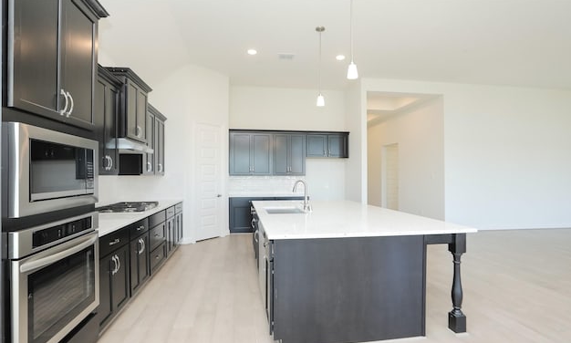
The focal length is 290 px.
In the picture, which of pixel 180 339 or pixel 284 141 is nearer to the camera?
pixel 180 339

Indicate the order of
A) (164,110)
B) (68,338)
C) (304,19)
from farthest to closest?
(164,110)
(304,19)
(68,338)

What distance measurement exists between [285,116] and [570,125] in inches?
266

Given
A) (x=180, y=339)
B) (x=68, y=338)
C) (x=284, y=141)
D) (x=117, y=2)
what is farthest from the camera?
(x=284, y=141)

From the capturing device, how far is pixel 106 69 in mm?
2829

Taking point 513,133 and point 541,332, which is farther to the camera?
point 513,133

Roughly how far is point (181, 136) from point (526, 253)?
6.14 metres

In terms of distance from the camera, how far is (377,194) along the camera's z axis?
9.13 meters

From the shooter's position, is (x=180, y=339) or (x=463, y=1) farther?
(x=463, y=1)

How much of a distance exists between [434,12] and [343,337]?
12.7 ft

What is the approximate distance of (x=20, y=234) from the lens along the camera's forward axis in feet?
4.07

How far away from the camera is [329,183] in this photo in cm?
701

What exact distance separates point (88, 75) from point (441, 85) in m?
6.62

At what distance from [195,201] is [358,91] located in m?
4.03

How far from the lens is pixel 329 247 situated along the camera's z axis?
2089 mm

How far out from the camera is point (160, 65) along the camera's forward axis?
16.0 ft

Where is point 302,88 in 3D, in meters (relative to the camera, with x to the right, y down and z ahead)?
(0.40, -1.96, 6.92)

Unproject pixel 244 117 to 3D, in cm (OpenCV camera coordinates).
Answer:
(-94, -126, 674)

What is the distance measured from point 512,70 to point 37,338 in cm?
756

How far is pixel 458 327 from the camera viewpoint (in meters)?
2.27

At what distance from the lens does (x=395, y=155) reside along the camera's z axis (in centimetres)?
921

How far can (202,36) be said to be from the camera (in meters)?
4.36

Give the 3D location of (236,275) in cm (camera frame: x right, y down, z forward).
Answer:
(-61, 129, 361)
